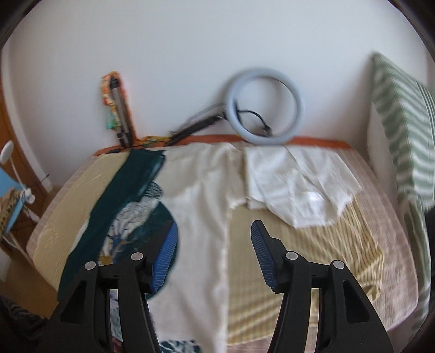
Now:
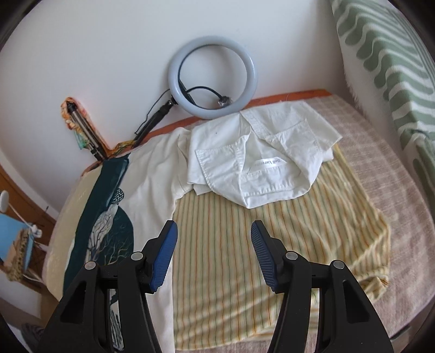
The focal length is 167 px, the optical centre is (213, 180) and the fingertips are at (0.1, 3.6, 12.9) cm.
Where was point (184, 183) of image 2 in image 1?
[241, 196]
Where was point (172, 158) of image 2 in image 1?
[222, 170]
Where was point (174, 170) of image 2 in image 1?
[225, 181]
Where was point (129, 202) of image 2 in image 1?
[174, 200]
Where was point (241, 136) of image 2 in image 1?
[290, 170]
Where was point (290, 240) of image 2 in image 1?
[324, 254]
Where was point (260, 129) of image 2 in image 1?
[303, 167]
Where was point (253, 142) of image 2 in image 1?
[299, 176]
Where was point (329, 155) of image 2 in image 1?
[349, 199]
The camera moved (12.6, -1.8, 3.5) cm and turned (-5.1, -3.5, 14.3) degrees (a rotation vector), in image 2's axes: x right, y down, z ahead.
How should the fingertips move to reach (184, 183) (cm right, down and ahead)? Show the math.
Match in image 1: (241, 196)
Lens distortion: small
With the camera's turn undone = (241, 196) rotated by (5.1, 3.5, -14.3) degrees = (253, 173)
Disparity in x = 253 - 184 = 69 px
Pixels from centre = 253 - 213 = 40 px
Depth = (focal length · move right - pixels from centre · move ahead) / disparity = (167 · 12.6 - 40 · 3.5) / 69 = (2104.2 - 140) / 69 = 1964.2 / 69 = 28.5 cm
Right of the camera = (x - centre x) · depth / focal length = (184 - 213) · 28.5 / 167 = -4.9 cm
Down from the camera = (y - centre y) · depth / focal length = (183 - 180) · 28.5 / 167 = 0.5 cm
Offset = (right, down, depth) - fingertips = (-4.9, 0.5, 28.5) - (0.1, 3.6, 12.9) = (-5.0, -3.1, 15.6) cm
Is that point where the fingertips would close? no
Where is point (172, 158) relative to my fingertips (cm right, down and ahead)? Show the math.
Match in image 1: (222, 170)
Lens distortion: small
With the camera's turn undone = (222, 170) rotated by (5.1, 3.5, -14.3) degrees = (228, 152)
Disparity in x = 228 - 172 = 56 px
Pixels from centre = 228 - 213 = 15 px
Depth = (focal length · move right - pixels from centre · move ahead) / disparity = (167 · 12.6 - 15 · 3.5) / 56 = (2104.2 - 52.5) / 56 = 2051.7 / 56 = 36.6 cm
Right of the camera ≈ -9.3 cm
Down from the camera ≈ -4.9 cm
Offset = (right, down, depth) - fingertips = (-9.3, -4.9, 36.6) - (0.1, 3.6, 12.9) = (-9.4, -8.5, 23.7) cm
Is that point where the fingertips would close? no
